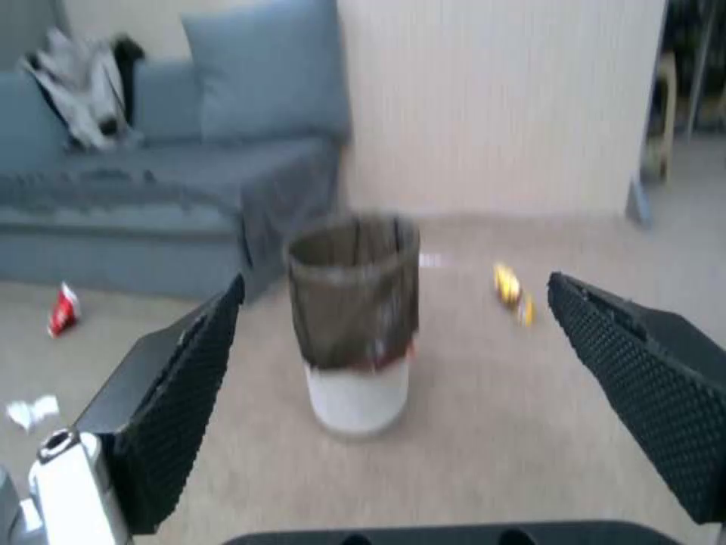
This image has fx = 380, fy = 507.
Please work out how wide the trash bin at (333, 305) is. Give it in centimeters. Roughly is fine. Approx. 21 centimeters.
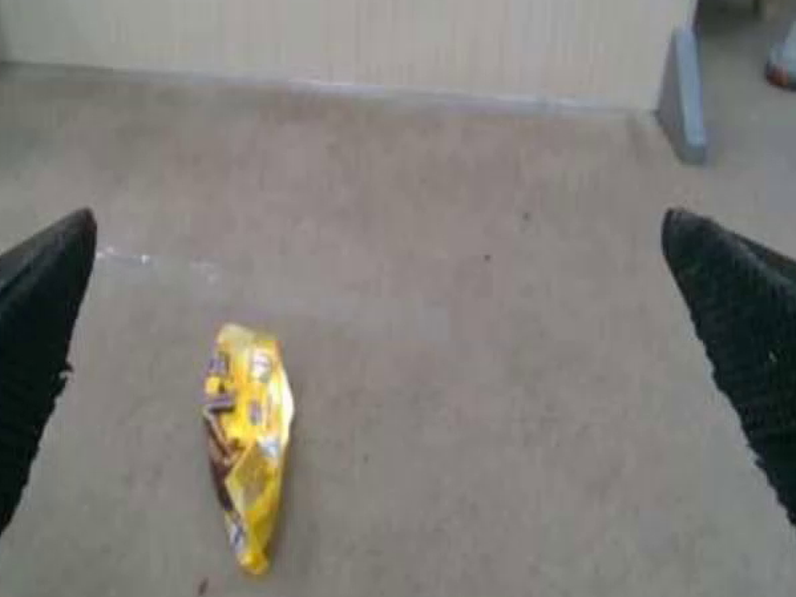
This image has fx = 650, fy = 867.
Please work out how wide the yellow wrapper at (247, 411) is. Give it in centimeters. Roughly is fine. Approx. 7 centimeters.
